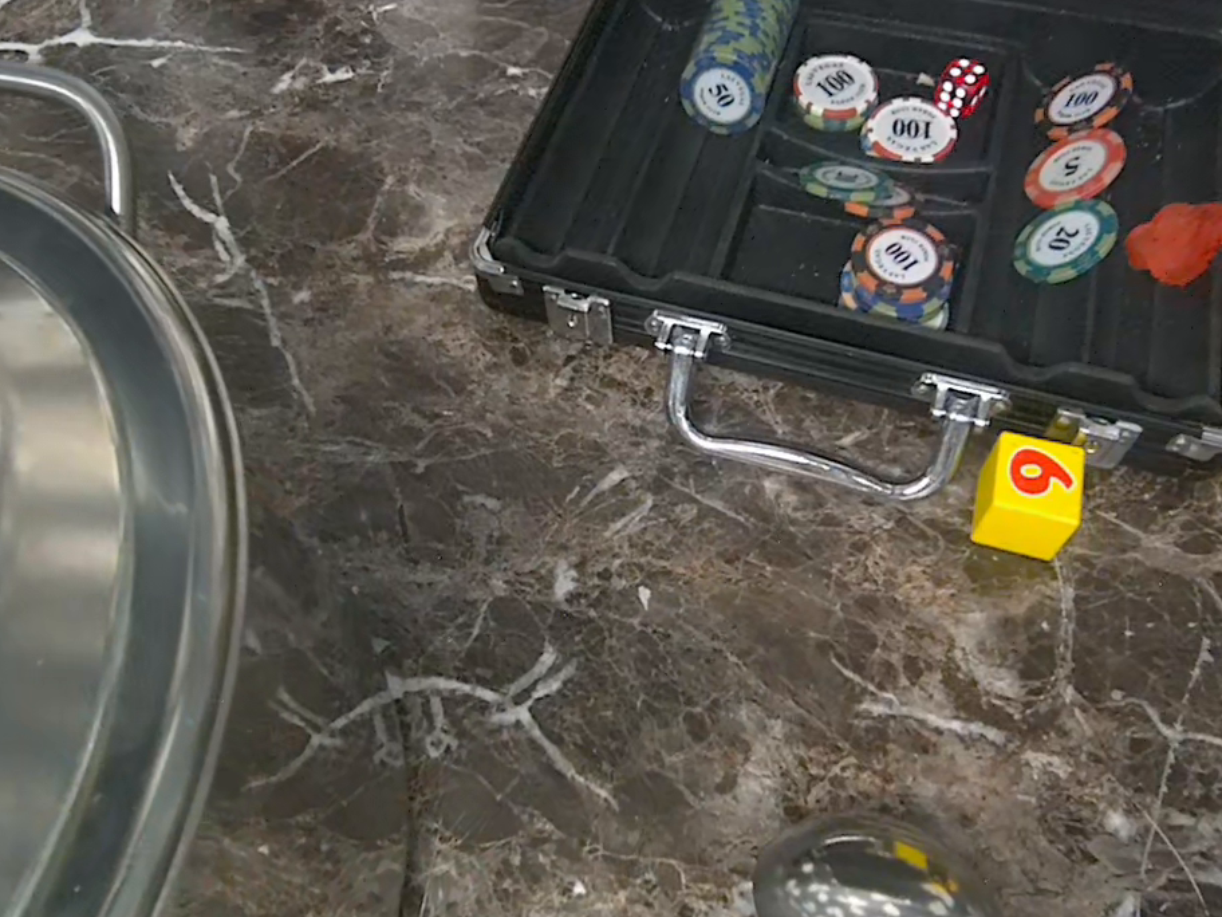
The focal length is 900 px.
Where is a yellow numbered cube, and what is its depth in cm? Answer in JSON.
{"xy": [1029, 488], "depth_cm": 29.7}
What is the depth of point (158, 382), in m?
0.173
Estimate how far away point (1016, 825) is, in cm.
28.2
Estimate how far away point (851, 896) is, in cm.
24.3
